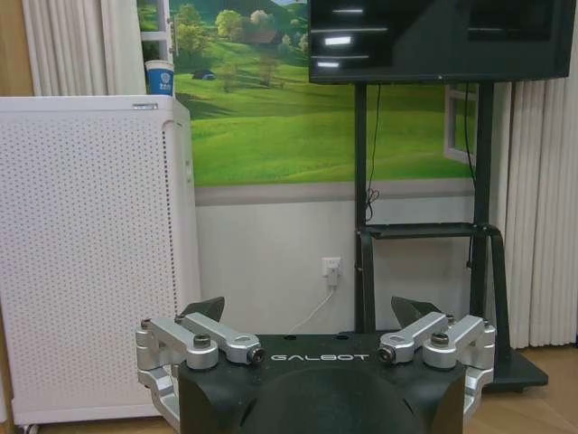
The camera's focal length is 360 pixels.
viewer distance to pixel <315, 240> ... 63 in
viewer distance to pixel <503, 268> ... 54 in
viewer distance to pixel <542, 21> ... 50 in
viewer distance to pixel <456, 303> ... 66 in
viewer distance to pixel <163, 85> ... 43 in
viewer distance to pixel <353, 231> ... 63 in
